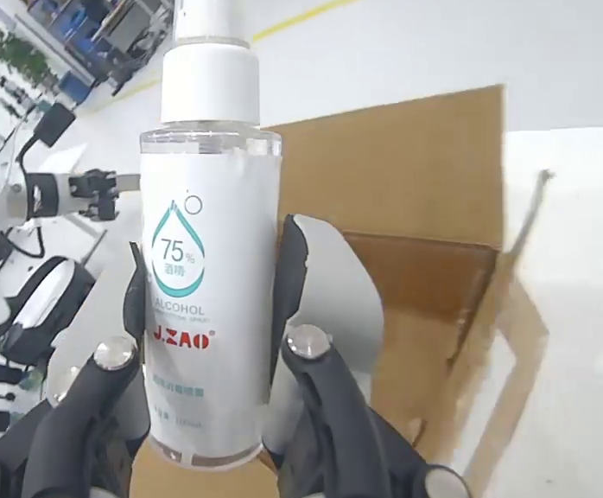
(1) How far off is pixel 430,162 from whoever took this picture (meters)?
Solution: 0.355 m.
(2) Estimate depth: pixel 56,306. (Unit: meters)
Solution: 2.065 m.
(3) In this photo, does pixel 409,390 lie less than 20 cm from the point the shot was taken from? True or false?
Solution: False.
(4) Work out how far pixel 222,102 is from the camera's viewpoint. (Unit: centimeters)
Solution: 10.7 cm.
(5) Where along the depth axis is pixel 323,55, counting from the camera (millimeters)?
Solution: 2359 mm.
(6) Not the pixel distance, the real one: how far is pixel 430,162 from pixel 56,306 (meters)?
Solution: 2.280 m.
